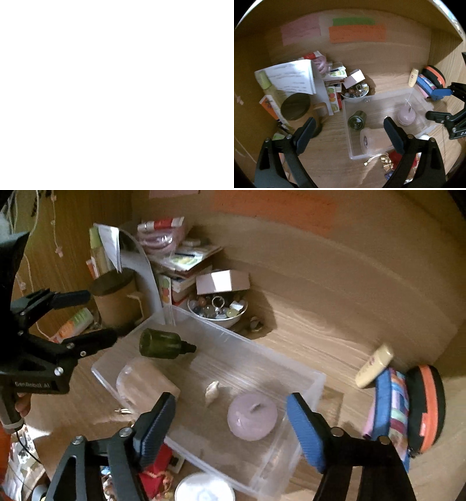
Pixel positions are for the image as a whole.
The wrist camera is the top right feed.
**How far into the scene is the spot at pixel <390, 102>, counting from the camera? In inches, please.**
About 11.2 in.

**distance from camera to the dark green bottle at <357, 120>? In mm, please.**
Maybe 201 mm.

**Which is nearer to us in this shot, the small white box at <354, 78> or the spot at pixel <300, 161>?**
The spot at pixel <300, 161>, it seems.

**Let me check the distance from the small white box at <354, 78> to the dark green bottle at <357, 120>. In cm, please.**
I get 14.0 cm.

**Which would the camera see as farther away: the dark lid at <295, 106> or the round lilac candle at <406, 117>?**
The round lilac candle is the farther one.

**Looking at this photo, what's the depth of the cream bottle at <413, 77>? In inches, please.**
Approximately 14.0 in.

